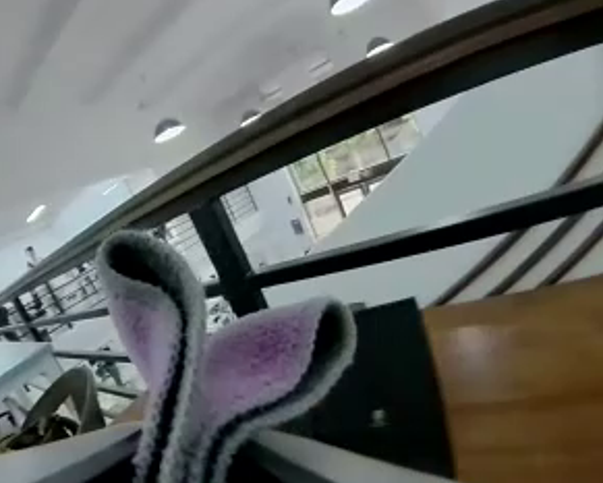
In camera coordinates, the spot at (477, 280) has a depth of 6.2 ft.
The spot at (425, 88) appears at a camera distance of 1.2 ft.
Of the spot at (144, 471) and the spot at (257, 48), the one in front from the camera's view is the spot at (144, 471).
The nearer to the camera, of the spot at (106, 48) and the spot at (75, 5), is the spot at (75, 5).
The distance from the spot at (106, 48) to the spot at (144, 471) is 18.4 ft.
